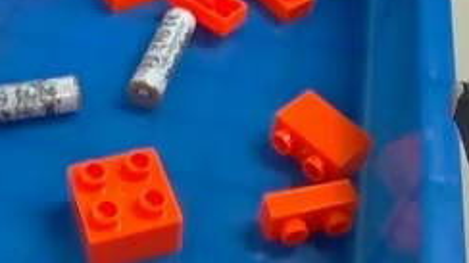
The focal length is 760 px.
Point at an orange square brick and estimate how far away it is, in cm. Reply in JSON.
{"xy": [127, 210], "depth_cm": 24.2}
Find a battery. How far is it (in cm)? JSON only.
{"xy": [148, 85], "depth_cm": 28.8}
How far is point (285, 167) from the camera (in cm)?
27.4
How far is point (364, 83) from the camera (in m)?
0.301
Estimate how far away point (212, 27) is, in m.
0.322
